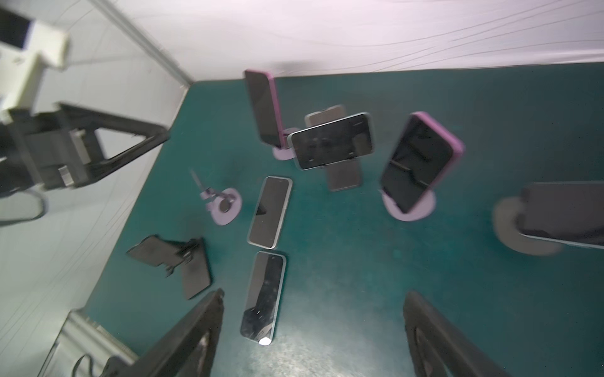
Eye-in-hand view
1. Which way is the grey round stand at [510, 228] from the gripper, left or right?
Confirmed: right.
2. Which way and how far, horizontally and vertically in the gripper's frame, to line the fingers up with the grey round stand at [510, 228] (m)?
Shift 0.308 metres right and 0.122 metres down.
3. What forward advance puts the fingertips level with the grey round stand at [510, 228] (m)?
Looks like 0.197 metres.
